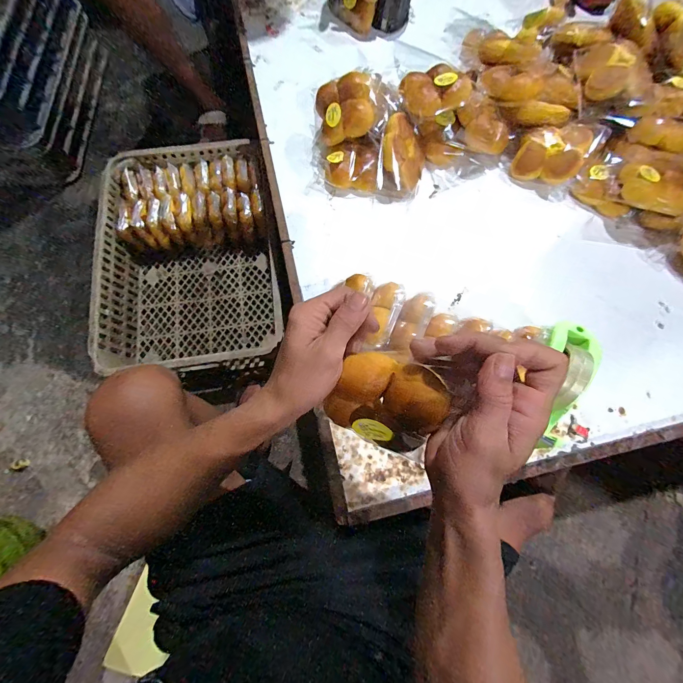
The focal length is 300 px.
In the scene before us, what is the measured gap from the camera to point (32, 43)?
70.6 centimetres

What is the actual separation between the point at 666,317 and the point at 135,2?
1.388 metres

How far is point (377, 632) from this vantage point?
1.165 feet

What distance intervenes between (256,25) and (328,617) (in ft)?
3.721

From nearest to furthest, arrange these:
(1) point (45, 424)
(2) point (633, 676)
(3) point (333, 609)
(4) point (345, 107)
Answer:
(3) point (333, 609) < (4) point (345, 107) < (2) point (633, 676) < (1) point (45, 424)

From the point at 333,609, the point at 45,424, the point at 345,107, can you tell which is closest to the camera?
the point at 333,609

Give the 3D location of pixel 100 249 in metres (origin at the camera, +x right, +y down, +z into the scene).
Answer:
(-0.564, -0.215, 0.693)

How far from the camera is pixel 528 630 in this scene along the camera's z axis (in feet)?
2.159

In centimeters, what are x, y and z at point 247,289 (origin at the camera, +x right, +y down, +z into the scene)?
(-26.5, -14.5, 82.9)

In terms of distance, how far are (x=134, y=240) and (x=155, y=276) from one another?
0.100 meters

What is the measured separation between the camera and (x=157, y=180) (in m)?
0.764

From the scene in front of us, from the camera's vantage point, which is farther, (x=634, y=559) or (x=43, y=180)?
(x=43, y=180)

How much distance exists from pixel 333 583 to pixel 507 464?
0.341 m

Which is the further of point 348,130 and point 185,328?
point 185,328

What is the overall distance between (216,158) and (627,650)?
152.6cm

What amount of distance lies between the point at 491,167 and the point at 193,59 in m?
0.932

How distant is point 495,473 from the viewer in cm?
18.6

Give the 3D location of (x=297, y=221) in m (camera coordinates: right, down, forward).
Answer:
(-0.084, -0.226, 0.557)

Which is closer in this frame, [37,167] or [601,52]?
[601,52]

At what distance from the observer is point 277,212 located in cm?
55.5

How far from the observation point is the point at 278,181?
0.569 metres

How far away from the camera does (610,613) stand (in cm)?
66.9

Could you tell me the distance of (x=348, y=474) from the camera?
18.02 inches
